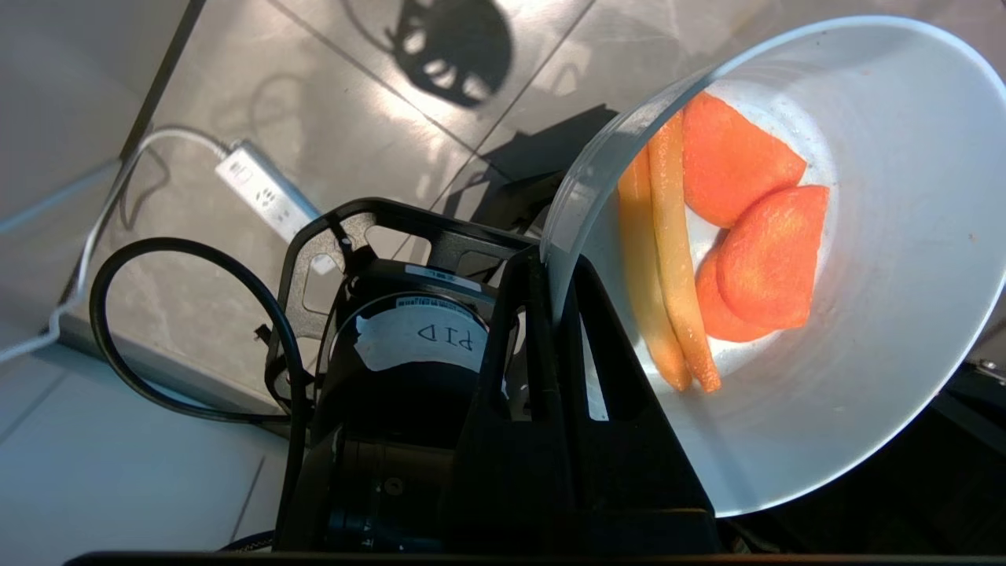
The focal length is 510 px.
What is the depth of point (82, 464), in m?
0.726
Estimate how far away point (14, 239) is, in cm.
48.8
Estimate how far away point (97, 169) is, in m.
0.582
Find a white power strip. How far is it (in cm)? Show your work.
Position in the image: (267, 191)
Edge pixels: (250, 207), (283, 175)
Size in the image = sqrt((283 - 250)^2 + (207 - 175)^2) = 46 px
Physical size ≈ 6.6 cm
Depth = focal length * physical size / size in the image = 510 * 6.6 / 46 = 73.2 cm
